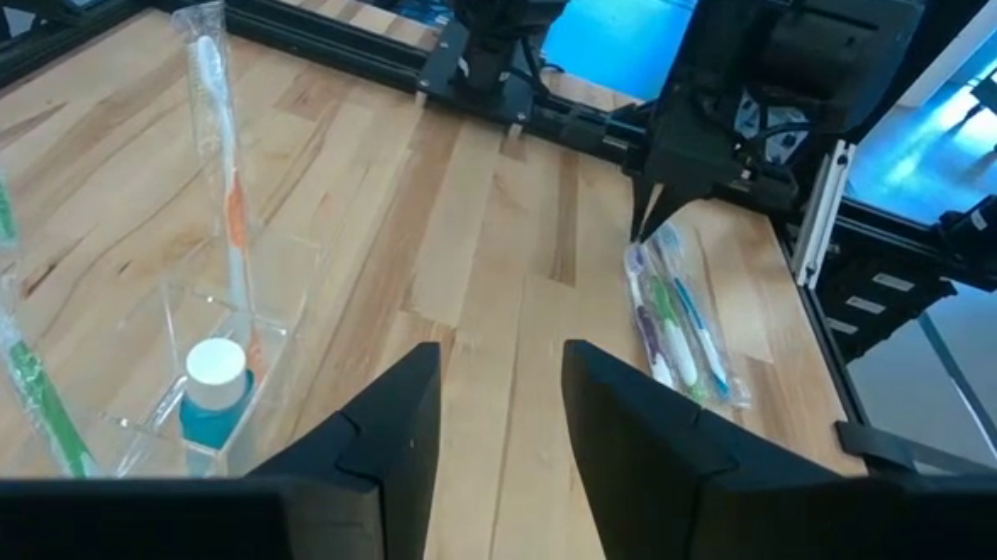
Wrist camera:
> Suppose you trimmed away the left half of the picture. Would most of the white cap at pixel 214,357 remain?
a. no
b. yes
a
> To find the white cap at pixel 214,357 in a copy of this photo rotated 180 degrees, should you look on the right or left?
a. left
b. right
b
